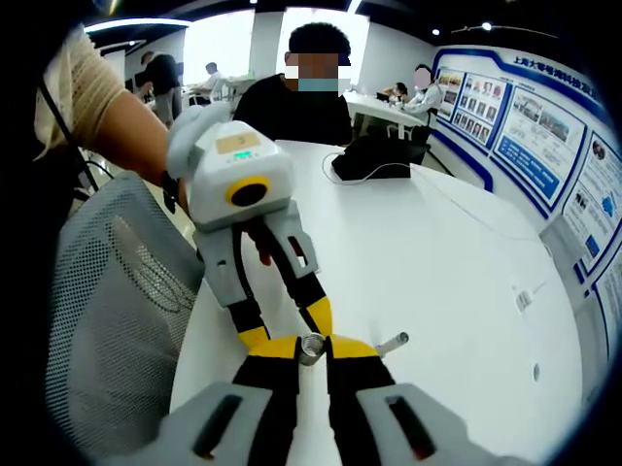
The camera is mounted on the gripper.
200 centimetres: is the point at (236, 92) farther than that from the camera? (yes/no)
yes
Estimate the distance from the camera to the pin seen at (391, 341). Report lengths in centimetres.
16.9 centimetres
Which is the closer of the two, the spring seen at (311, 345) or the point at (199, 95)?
the spring seen at (311, 345)
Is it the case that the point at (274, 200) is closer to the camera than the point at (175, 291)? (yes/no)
yes
